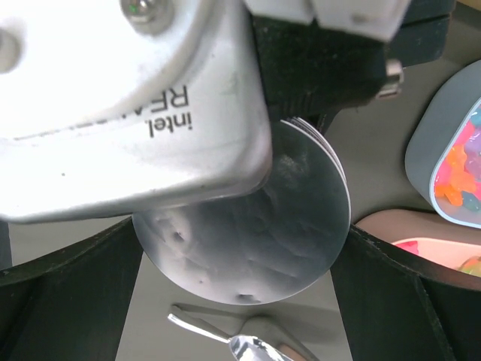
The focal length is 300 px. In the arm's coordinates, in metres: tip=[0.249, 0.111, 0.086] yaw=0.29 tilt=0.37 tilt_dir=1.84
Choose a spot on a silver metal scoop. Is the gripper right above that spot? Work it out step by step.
Silver metal scoop: at (258, 247)
Where the gripper would land: (233, 222)
Error right in the image ≈ 0.011 m
Error up in the image ≈ 0.011 m (measured in the arm's xy plane; from this camera angle, the point appears below the landing spot)
Image right, in the arm's axes = (cos(yaw), sin(yaw)) = (cos(0.29), sin(0.29)) = (0.958, 0.286)
Image up, in the arm's axes = (-sin(yaw), cos(yaw)) = (-0.286, 0.958)
Move = error right × image right + error up × image up = 0.011 × (0.958, 0.286) + 0.011 × (-0.286, 0.958) = (0.007, 0.014) m
Target = tip + move = (0.249, 0.111) + (0.007, 0.014) = (0.256, 0.125) m
Length of the move = √(0.007² + 0.014²) = 0.016 m
Lined up (within 0.02 m)? 0.016 < 0.02, so yes
